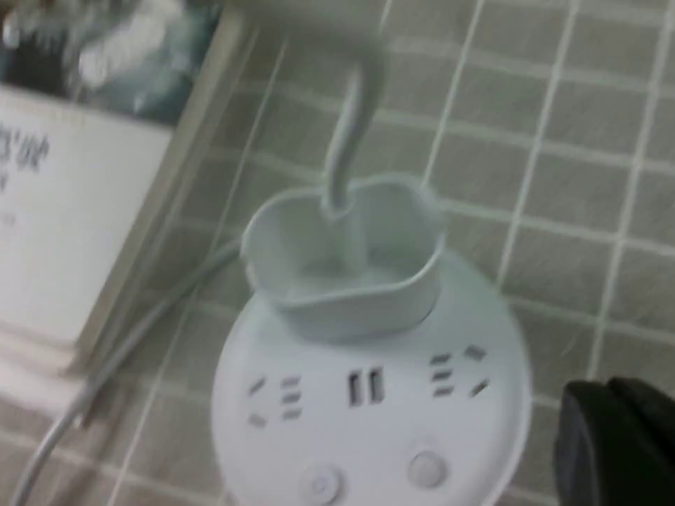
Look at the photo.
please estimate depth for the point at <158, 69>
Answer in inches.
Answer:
Roughly 13 inches from the viewpoint.
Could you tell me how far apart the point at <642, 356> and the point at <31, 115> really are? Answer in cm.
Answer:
Straight line: 31 centimeters.
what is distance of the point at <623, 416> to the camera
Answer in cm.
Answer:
Looks like 9 centimeters.
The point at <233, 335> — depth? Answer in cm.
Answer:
About 28 centimeters from the camera.
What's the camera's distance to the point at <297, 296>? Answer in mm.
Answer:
Somewhere near 272 millimeters.
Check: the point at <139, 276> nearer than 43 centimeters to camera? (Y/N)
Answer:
Y.
